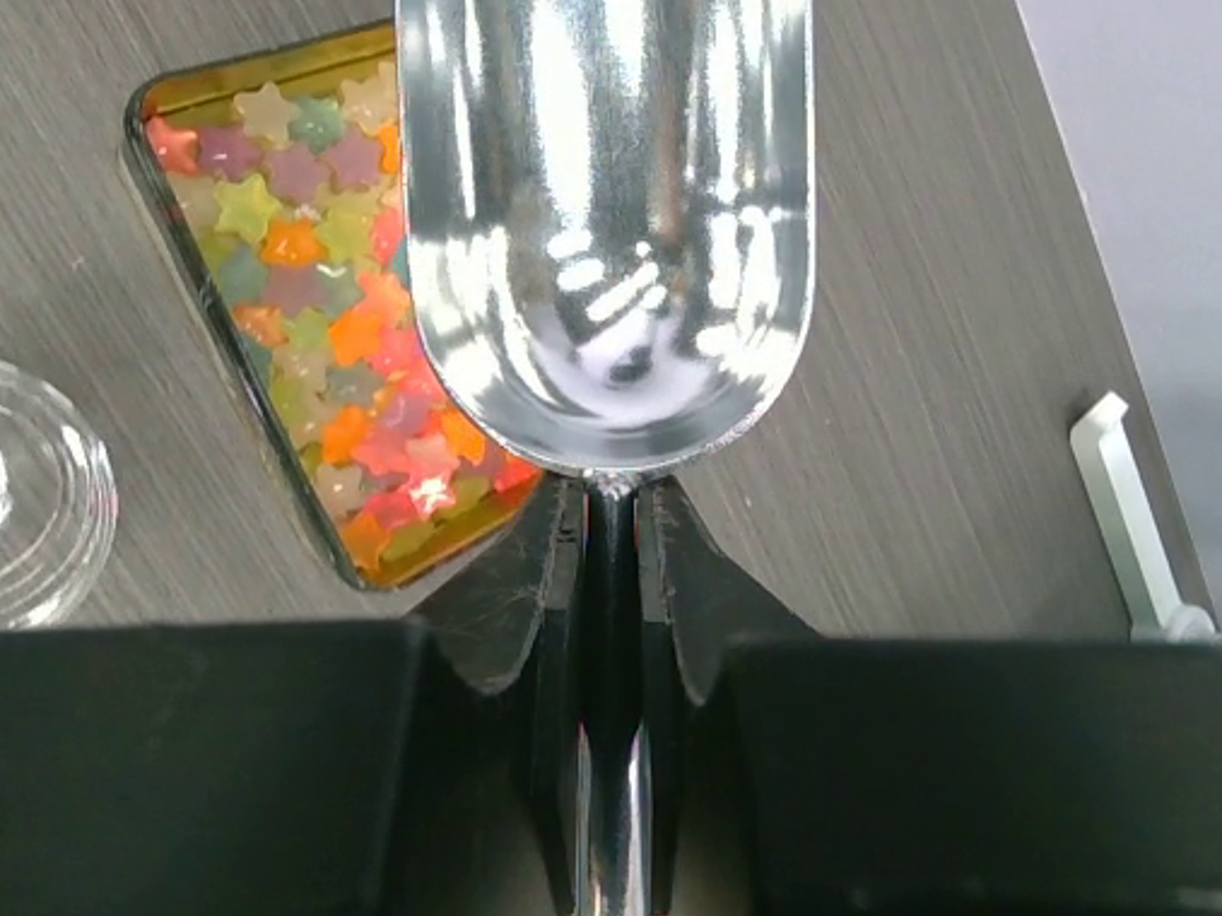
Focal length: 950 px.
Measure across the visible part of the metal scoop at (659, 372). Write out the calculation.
Actual span ≈ 4.9 cm
Endpoints: (440, 376), (792, 370)
Span in the image = √((792 − 440)² + (376 − 370)²) = 352 px
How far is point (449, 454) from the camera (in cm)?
34.9
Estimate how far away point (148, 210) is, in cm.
29.7
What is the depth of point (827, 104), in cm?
47.9
